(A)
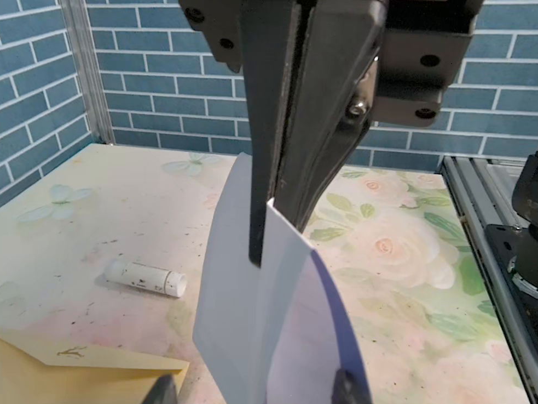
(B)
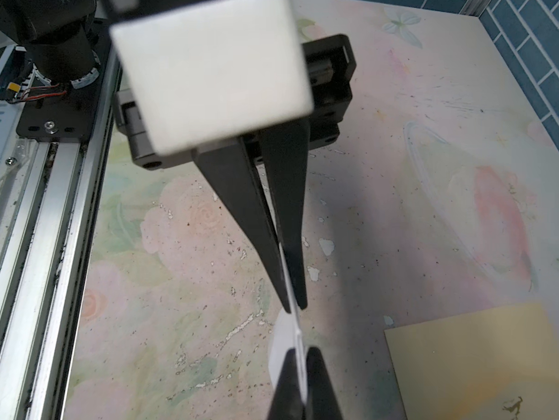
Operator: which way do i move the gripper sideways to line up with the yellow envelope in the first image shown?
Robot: left
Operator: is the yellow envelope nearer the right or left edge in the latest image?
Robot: right
